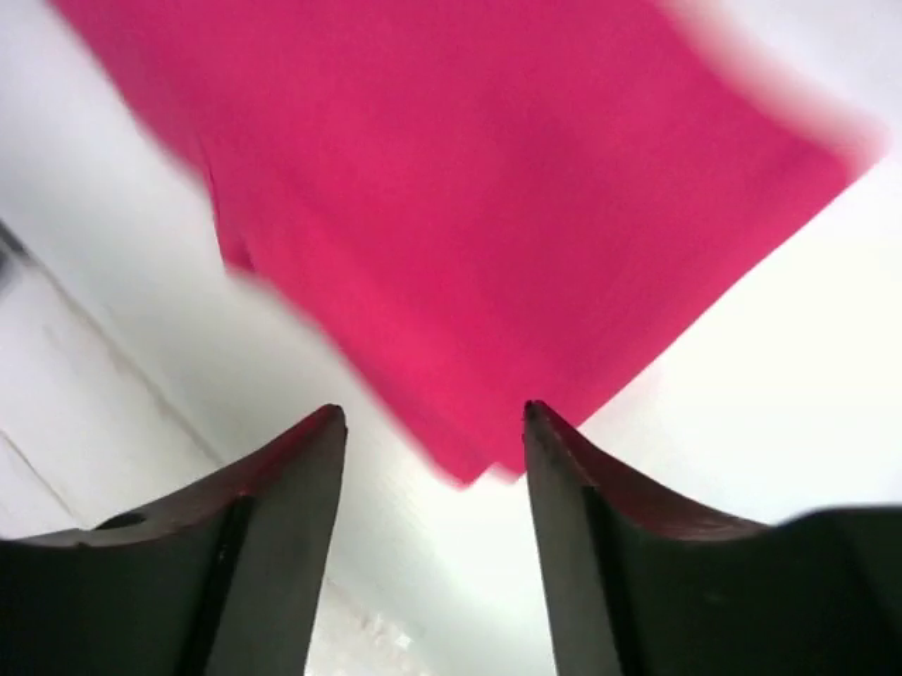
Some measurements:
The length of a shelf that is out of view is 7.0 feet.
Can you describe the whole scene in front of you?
A bright pinkish-red piece of cloth lies across a smooth white surface. Two dark gripper fingers reach in from the bottom of the view, with one corner of the cloth near the gap between them. On the left, past the edge of the white surface, there is a pale area with some dark lines.
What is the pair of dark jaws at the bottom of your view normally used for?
They are used for gripping and holding objects.
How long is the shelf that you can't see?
7.0 feet
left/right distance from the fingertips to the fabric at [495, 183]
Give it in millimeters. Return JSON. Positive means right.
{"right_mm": 30}
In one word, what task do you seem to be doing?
Folding
